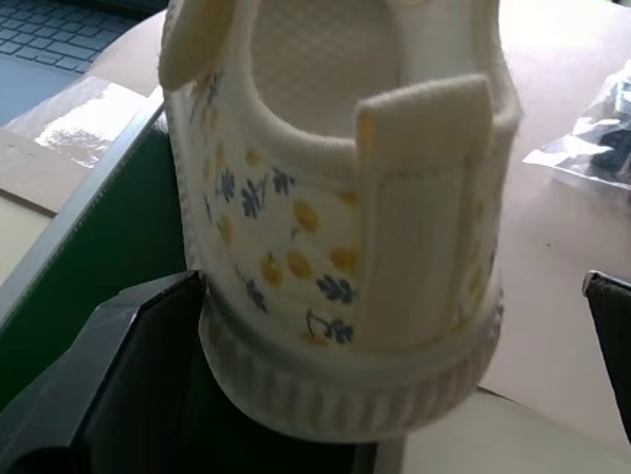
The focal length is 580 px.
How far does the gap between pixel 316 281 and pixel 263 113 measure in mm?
26

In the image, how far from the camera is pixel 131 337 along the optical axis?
74mm

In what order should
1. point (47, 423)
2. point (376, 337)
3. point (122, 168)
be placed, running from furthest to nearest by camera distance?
point (122, 168) → point (376, 337) → point (47, 423)

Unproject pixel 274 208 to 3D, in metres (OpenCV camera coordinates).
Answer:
(-0.006, -0.004, 0.086)

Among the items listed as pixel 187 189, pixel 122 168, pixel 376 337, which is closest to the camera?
pixel 376 337

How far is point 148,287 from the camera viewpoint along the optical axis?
93mm

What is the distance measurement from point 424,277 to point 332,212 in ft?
0.05

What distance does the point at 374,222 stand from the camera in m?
0.08

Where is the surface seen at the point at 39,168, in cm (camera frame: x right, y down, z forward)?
(-11.8, -2.9, 25.4)

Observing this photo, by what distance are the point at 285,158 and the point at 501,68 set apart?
36 mm

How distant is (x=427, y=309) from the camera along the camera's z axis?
0.09 m

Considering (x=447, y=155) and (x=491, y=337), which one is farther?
(x=491, y=337)

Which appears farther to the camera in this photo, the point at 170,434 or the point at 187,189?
the point at 187,189

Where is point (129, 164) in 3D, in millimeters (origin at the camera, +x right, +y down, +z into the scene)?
(-47, -18, 151)

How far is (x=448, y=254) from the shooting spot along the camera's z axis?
0.265ft

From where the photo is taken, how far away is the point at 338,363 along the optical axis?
9.1 cm

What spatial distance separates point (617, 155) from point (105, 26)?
0.42 metres

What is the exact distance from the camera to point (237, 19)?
0.09 m

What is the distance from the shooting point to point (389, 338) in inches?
3.47

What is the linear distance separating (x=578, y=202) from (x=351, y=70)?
207 millimetres

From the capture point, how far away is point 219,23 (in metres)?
0.10
